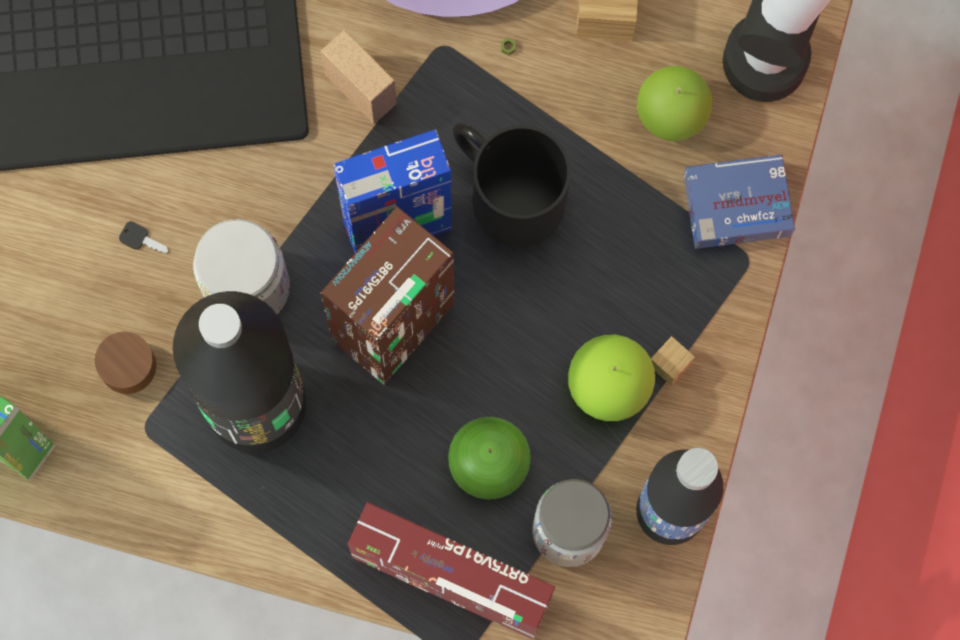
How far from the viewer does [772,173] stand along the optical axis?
2013mm

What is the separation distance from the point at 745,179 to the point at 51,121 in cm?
61.7

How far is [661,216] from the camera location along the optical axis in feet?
6.662

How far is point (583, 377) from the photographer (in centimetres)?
193.6

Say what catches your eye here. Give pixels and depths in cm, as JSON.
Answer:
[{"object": "bottle", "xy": [680, 496], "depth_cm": 179.8}]

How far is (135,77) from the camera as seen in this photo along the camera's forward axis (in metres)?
2.044

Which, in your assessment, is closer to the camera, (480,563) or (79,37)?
(480,563)

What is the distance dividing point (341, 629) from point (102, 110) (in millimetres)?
860

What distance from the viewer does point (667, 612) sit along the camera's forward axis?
1.953 metres

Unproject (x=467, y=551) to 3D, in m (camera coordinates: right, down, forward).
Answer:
(-0.010, 0.189, 1.866)

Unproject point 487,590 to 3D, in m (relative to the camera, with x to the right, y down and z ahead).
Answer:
(0.006, 0.220, 1.859)

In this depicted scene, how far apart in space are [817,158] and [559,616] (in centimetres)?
103.1

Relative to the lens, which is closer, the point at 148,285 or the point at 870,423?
the point at 148,285

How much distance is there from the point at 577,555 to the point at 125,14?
0.640 m

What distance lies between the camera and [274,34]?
2.054 meters

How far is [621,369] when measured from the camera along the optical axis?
6.330 ft

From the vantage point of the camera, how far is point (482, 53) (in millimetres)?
2064

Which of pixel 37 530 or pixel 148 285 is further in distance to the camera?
pixel 37 530
